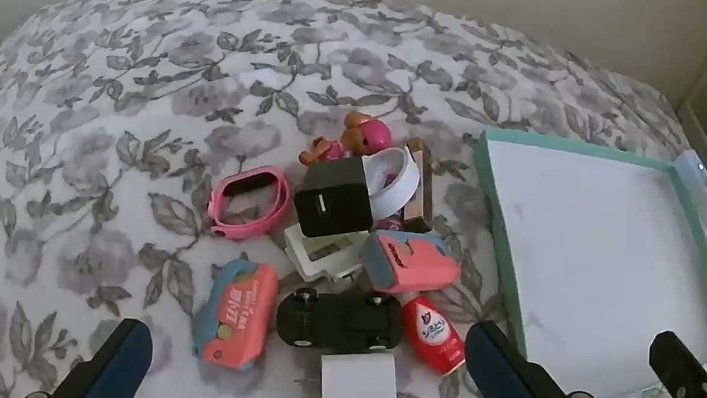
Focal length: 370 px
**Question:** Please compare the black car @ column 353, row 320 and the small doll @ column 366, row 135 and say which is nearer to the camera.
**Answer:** The black car

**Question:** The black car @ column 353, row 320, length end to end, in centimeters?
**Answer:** 7.6 centimeters

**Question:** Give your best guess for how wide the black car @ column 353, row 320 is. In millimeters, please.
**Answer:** 38 millimeters

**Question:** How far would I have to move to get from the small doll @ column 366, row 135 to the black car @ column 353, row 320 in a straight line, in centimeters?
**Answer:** 14.3 centimeters

